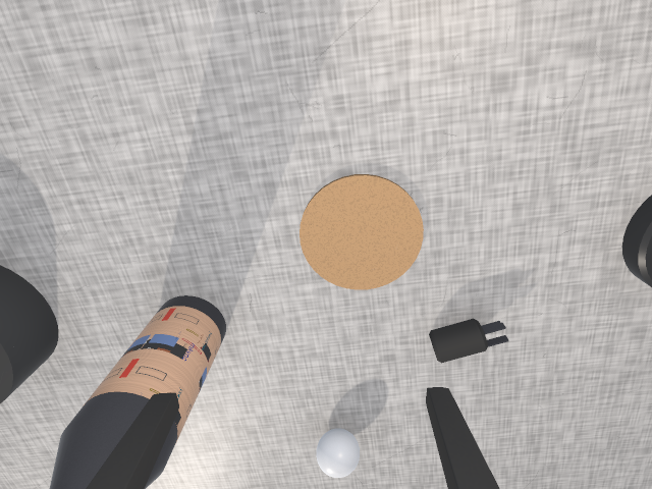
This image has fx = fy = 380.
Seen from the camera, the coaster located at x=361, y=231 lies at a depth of 27.6 centimetres.
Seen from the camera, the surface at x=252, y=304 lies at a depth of 31.0 centimetres.
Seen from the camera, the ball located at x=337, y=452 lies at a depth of 33.1 centimetres.
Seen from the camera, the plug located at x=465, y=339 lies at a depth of 28.6 centimetres.
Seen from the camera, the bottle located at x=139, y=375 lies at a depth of 23.0 centimetres.
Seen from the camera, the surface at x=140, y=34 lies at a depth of 23.5 centimetres.
